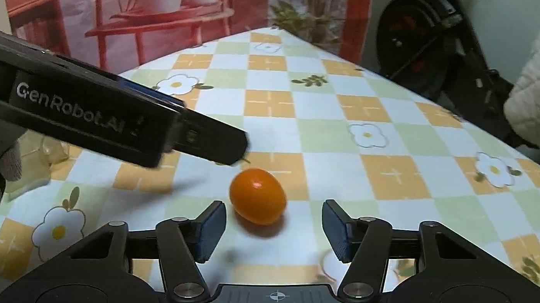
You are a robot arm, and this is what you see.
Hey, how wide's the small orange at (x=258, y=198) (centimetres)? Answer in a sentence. The width across the small orange at (x=258, y=198) works out to 4.0 centimetres.
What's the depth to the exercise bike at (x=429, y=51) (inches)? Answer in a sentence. The camera is separated from the exercise bike at (x=429, y=51) by 38.0 inches.
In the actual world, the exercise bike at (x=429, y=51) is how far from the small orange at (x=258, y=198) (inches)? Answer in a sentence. The segment joining the exercise bike at (x=429, y=51) and the small orange at (x=258, y=198) has a length of 41.8 inches.
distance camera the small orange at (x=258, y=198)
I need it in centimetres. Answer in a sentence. In camera coordinates, the small orange at (x=258, y=198) has a depth of 18.3 centimetres.
